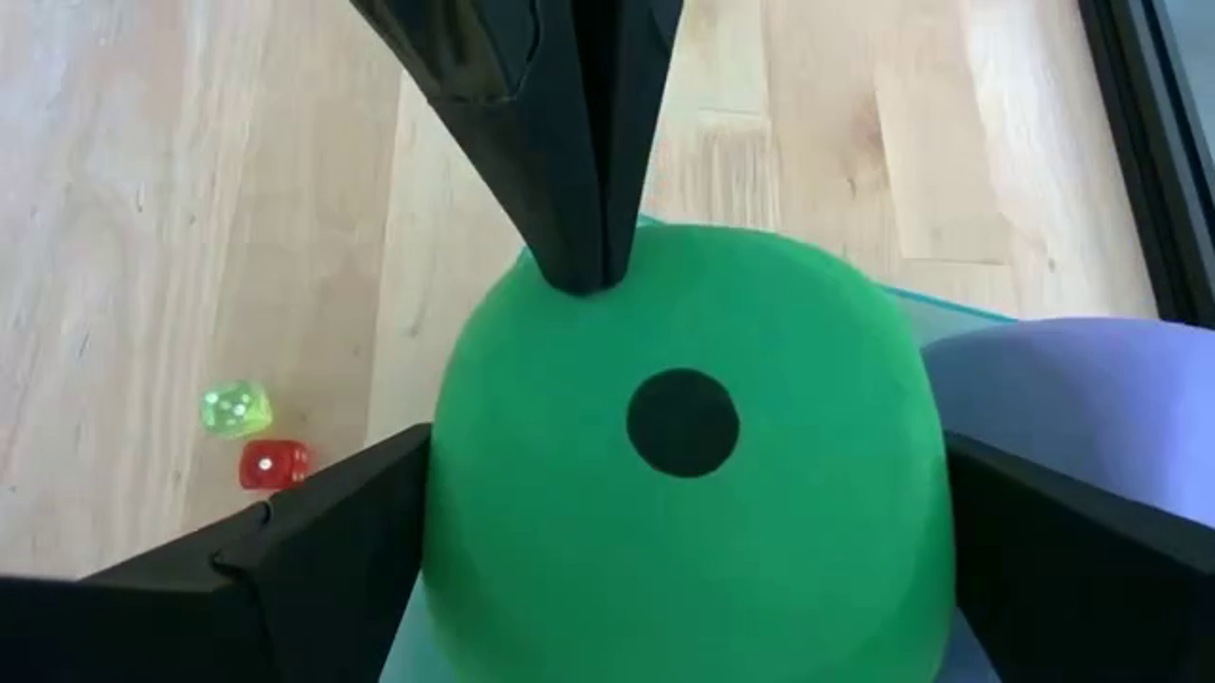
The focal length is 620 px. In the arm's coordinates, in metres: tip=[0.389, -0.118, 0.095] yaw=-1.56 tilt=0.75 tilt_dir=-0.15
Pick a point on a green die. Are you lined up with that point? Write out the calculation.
Green die: at (686, 456)
Spot straight below the gripper: (671, 450)
Offset right in the picture: about -0.005 m (as if seen from straight overhead; perspective puts the point's pixel right of the landing spot)
Offset up in the picture: about -0.007 m
Picture right, in the arm's axes = (cos(yaw), sin(yaw)) = (cos(-1.56), sin(-1.56)) = (0.011, -1.000)
Picture up, in the arm's axes = (-sin(yaw), cos(yaw)) = (1.000, 0.011)
Move = offset right * picture right + offset up * picture up = -0.005 * (0.011, -1.000) + (-0.007) * (1.000, 0.011) = (-0.007, 0.005) m
New position = tip + move = (0.389, -0.118) + (-0.007, 0.005) = (0.382, -0.113) m
Distance to move = sqrt((-0.007)^2 + 0.005^2) = 0.009 m
Lined up (within 0.02 m)? 0.009 < 0.02, so yes
